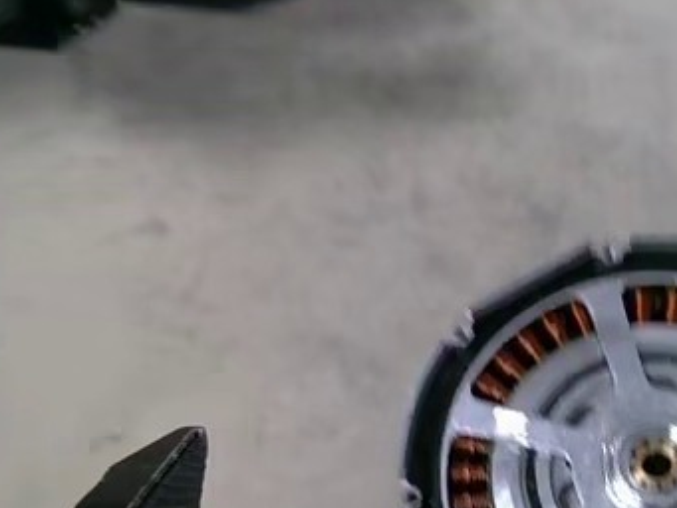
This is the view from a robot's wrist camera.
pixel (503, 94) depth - 8.0 inches
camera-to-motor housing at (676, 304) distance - 5.7 inches
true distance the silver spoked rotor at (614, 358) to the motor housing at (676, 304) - 0.6 inches
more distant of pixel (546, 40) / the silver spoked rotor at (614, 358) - pixel (546, 40)
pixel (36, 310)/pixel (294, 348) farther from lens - pixel (36, 310)
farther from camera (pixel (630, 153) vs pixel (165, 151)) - pixel (165, 151)
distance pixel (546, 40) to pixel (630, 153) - 1.7 inches
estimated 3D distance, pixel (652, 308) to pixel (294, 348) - 3.2 inches
